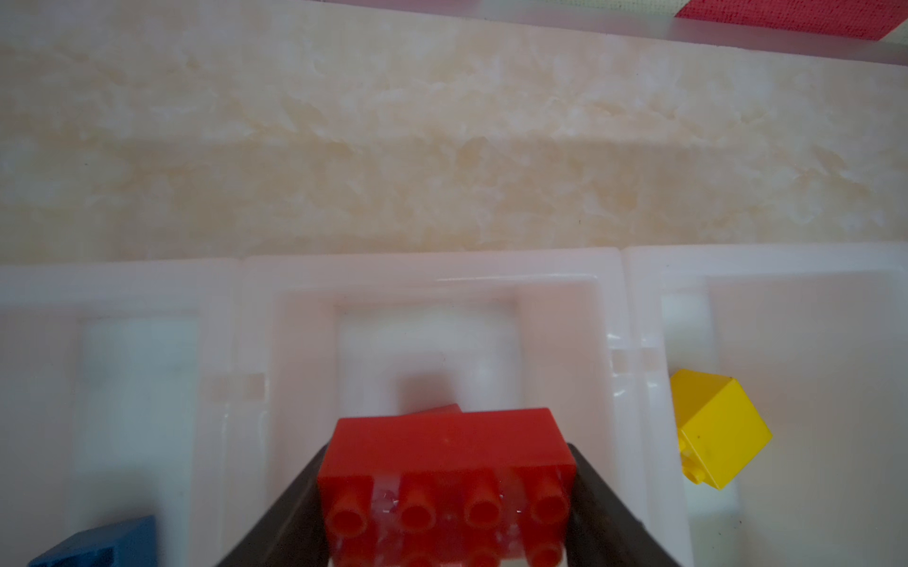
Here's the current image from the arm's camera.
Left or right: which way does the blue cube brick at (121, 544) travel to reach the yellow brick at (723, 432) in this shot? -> right
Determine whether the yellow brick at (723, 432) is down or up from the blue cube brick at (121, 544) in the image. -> up
